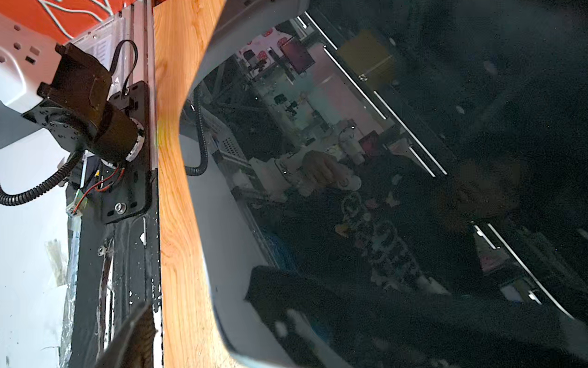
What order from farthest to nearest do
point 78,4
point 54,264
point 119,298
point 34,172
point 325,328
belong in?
point 78,4 > point 34,172 > point 54,264 > point 119,298 > point 325,328

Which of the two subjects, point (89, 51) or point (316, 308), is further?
point (89, 51)

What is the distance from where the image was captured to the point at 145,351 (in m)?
0.083

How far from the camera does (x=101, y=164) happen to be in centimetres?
37.8

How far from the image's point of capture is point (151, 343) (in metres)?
0.090

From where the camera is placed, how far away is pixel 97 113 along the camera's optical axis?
29.8cm

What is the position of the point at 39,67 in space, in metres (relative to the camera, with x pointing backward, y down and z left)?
(-0.242, -0.101, 0.238)

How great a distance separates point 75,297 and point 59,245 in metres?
0.075

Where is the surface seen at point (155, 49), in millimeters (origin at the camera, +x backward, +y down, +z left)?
(-452, -203, 223)

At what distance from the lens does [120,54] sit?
46.8 cm

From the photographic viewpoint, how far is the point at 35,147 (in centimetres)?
44.7

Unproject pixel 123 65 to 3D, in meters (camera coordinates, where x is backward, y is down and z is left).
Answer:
(-0.455, -0.182, 0.281)

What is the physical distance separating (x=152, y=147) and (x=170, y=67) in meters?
0.125

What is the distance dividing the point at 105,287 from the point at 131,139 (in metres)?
0.166

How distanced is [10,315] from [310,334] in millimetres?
481

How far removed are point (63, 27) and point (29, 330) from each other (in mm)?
504

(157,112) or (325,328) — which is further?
(157,112)

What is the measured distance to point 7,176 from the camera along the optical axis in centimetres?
44.1

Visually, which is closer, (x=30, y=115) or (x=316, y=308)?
(x=316, y=308)

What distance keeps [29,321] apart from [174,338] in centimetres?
20.6

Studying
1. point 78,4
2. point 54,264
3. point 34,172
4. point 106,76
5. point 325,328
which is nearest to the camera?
point 325,328

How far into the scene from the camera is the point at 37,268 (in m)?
0.365

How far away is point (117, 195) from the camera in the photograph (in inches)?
14.42
